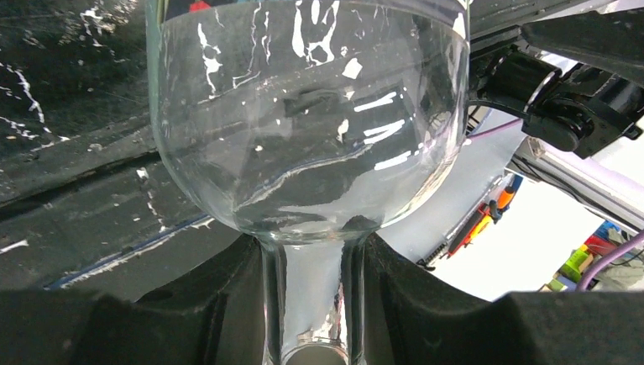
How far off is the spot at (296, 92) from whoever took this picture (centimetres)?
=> approximately 7.6 cm
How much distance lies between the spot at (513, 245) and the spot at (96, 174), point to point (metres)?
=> approximately 1.120 m
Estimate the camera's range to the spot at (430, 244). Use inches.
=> approximately 29.2 in
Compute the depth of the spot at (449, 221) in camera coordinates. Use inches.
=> approximately 28.7 in
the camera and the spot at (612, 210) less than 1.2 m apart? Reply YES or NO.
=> YES
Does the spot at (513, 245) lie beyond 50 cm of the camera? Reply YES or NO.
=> YES
